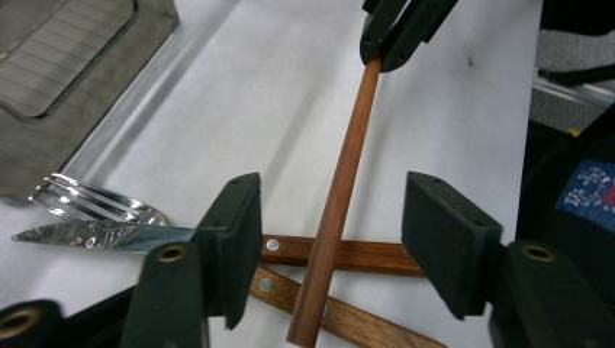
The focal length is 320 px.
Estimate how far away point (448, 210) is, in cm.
7.7
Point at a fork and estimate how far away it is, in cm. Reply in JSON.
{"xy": [73, 199], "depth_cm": 15.9}
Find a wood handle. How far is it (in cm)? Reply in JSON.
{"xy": [325, 253], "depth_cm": 8.4}
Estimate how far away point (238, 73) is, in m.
0.203
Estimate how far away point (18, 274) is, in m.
0.145
